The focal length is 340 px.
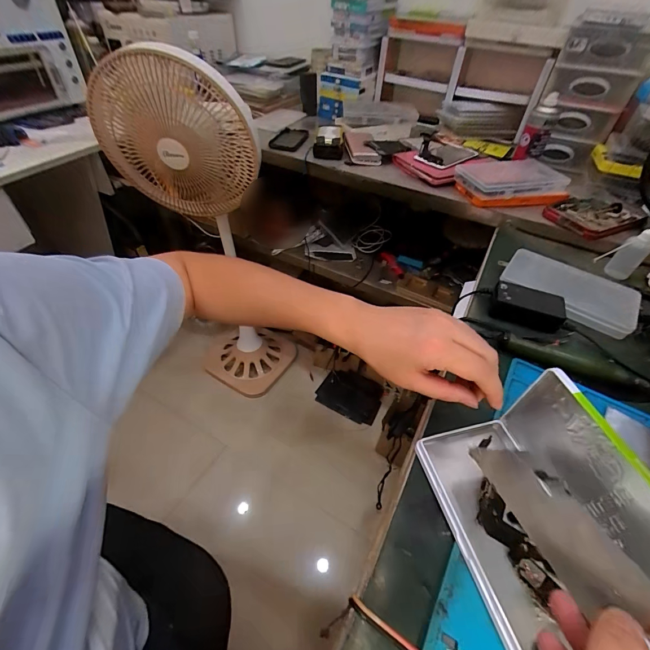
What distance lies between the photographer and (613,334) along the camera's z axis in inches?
17.56

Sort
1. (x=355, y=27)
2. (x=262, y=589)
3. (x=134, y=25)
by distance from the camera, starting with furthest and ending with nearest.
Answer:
(x=134, y=25), (x=262, y=589), (x=355, y=27)

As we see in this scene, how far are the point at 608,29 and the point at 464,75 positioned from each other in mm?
285

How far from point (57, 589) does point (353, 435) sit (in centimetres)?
97.4

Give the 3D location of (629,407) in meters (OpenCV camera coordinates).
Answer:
(0.336, 0.091, 0.373)

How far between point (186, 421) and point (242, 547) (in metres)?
0.435

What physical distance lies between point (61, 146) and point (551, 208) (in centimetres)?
112.8

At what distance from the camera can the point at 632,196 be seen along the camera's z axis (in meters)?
0.645

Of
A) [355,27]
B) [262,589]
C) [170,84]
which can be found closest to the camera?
[170,84]

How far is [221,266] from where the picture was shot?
36.5cm

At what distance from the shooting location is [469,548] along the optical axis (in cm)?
26.7

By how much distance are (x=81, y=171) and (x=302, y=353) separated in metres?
0.878

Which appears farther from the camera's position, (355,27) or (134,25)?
(134,25)

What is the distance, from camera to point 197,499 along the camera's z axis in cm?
100.7

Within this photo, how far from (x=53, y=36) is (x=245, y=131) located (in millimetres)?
717

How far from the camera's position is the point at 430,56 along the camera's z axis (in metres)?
0.873

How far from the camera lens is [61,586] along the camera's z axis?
0.767ft

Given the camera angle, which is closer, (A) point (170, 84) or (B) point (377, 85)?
(A) point (170, 84)

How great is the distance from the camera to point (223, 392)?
1.209m

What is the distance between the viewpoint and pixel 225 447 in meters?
1.123

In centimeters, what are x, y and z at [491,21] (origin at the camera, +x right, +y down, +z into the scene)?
(35.0, -63.8, 71.1)

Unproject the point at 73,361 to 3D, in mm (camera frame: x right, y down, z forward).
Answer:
(-174, 26, 234)

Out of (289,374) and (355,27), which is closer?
(355,27)
